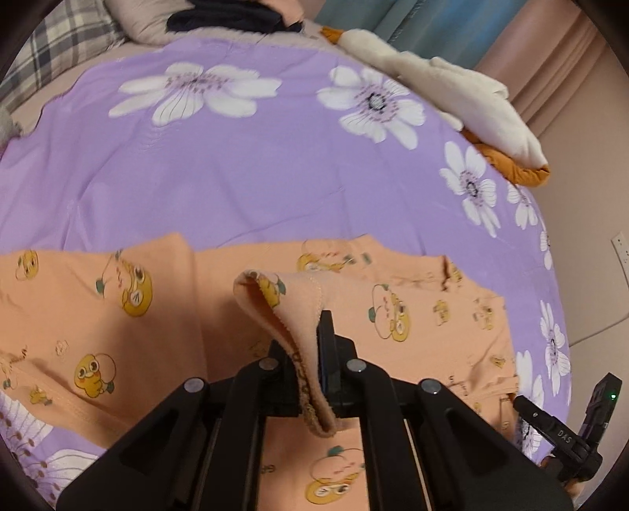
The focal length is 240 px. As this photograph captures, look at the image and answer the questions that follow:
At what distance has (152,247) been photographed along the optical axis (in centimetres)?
11.8

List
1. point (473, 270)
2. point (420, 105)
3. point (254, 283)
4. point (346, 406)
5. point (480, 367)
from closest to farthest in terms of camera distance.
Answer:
point (346, 406), point (254, 283), point (480, 367), point (473, 270), point (420, 105)

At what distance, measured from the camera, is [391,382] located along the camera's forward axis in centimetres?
6.8

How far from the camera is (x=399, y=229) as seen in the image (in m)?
0.258

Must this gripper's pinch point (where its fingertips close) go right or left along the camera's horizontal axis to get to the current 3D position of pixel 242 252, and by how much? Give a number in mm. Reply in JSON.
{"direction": "left", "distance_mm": 51}

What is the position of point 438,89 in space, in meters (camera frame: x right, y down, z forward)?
(0.341, -0.463, 0.485)

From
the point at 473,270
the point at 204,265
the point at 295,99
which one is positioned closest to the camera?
the point at 204,265

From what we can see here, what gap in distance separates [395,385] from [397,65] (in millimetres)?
797

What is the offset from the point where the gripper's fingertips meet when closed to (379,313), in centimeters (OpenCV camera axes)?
(4.8, 0.7, 4.3)

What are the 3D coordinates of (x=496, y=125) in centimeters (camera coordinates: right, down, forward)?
(48.8, -35.3, 44.1)

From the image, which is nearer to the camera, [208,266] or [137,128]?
[208,266]

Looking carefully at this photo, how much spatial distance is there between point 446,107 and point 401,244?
0.563 m

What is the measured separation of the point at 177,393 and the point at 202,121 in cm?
27.0

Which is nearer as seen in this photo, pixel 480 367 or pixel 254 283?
pixel 254 283

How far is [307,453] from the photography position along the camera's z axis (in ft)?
0.355

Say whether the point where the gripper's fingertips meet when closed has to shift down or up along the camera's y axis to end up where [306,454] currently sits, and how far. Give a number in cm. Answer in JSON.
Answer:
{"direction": "down", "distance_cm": 8.2}

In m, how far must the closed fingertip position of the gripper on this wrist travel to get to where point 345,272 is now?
0.070

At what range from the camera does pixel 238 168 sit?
0.208 metres

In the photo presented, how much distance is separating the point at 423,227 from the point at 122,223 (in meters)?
0.318

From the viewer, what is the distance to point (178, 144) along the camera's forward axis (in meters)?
0.192

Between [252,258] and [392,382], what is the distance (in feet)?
0.414

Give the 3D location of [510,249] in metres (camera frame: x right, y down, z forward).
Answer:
(0.455, -0.018, 0.431)

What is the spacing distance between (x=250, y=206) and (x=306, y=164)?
9.7cm

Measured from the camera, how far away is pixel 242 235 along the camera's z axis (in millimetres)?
174

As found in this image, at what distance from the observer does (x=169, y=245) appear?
11.9 centimetres

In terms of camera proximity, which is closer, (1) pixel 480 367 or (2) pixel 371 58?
(1) pixel 480 367

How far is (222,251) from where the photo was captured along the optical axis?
15.8 centimetres
